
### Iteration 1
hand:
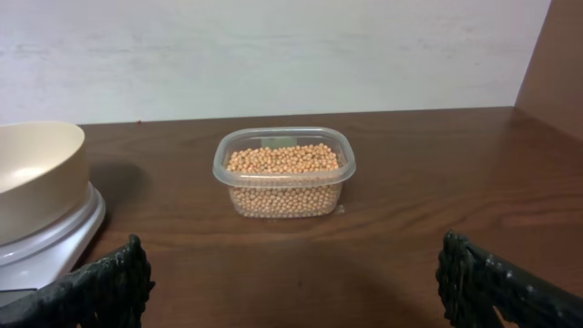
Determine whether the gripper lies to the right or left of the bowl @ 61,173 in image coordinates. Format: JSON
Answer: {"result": "right"}
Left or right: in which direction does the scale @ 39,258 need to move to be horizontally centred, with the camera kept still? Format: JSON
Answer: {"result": "right"}

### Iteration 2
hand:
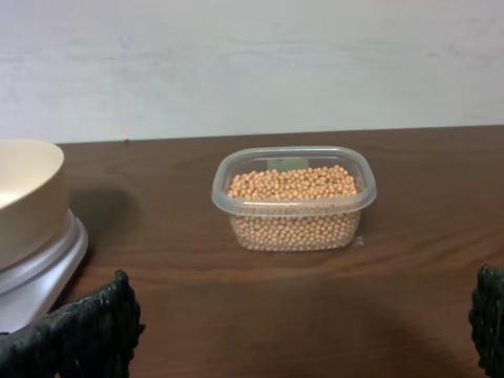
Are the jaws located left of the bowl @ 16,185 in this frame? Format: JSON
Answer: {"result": false}
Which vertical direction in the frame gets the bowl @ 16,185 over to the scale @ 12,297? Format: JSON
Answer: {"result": "down"}
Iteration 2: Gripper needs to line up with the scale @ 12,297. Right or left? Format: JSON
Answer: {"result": "left"}
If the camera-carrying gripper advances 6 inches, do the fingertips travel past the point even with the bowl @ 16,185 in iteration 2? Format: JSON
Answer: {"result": false}

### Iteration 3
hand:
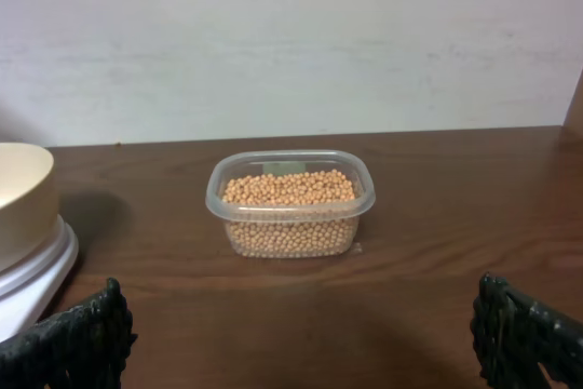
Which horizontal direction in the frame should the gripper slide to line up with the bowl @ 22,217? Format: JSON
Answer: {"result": "left"}
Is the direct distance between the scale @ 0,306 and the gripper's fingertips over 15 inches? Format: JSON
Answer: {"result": false}
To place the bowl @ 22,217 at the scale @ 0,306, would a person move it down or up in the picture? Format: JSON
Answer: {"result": "down"}
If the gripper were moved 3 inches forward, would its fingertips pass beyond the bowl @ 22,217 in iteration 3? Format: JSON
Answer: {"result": false}
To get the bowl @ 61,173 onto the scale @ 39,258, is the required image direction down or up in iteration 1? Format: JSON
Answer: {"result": "down"}
